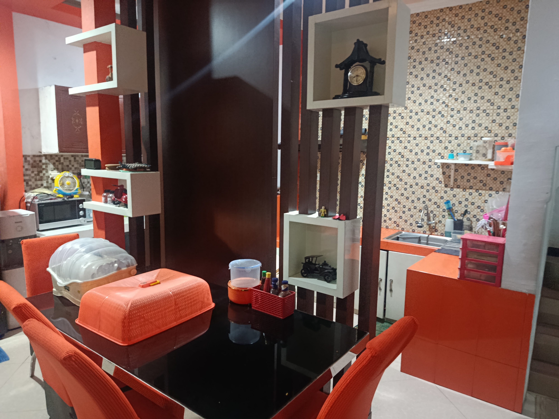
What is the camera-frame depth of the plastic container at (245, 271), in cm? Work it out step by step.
Edge pixels: (229, 266), (261, 266)
Actual size parallel to the image plane ≈ 18.9 cm
Apparent size = 261 − 229 = 32 px
Focal length ≈ 390 px
Depth = focal length × actual size ÷ apparent size = 390 × 18.9 ÷ 32 = 230.3 cm
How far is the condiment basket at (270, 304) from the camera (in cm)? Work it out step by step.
Edge pixels: (251, 301), (294, 306)
Actual size parallel to the image plane ≈ 24.7 cm
Apparent size = √((294 − 251)² + (306 − 301)²) = 43 px
Depth = focal length × actual size ÷ apparent size = 390 × 24.7 ÷ 43 = 224.0 cm
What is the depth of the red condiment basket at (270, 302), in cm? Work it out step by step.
Edge pixels: (252, 300), (294, 305)
Actual size parallel to the image plane ≈ 24.4 cm
Apparent size = √((294 − 252)² + (305 − 300)²) = 42 px
Depth = focal length × actual size ÷ apparent size = 390 × 24.4 ÷ 42 = 226.6 cm
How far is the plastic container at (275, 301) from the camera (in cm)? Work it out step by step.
Edge pixels: (251, 300), (295, 305)
Actual size parallel to the image plane ≈ 24.6 cm
Apparent size = √((295 − 251)² + (305 − 300)²) = 44 px
Depth = focal length × actual size ÷ apparent size = 390 × 24.6 ÷ 44 = 218.0 cm
